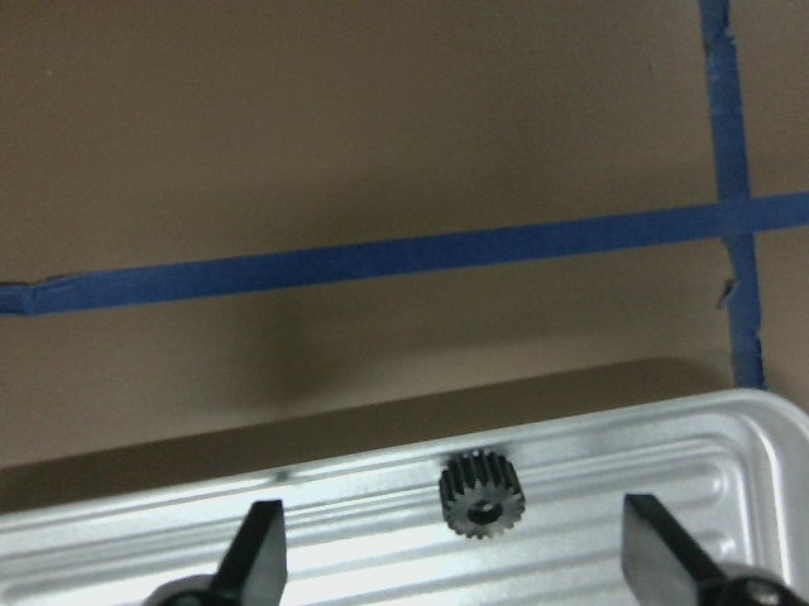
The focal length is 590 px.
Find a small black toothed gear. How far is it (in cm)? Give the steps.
Pixel: (482, 491)
Opposite edges: (473, 451), (489, 535)
Apparent size = √((489 - 473)² + (535 - 451)²) = 86 px
Actual size ≈ 2.2 cm
Distance = focal length · actual size / apparent size = 590 · 2.2 / 86 = 15.1 cm
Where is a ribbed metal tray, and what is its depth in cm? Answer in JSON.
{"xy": [723, 455], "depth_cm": 17.2}
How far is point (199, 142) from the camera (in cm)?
16.2
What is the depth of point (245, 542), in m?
0.12
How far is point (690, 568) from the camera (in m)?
0.11
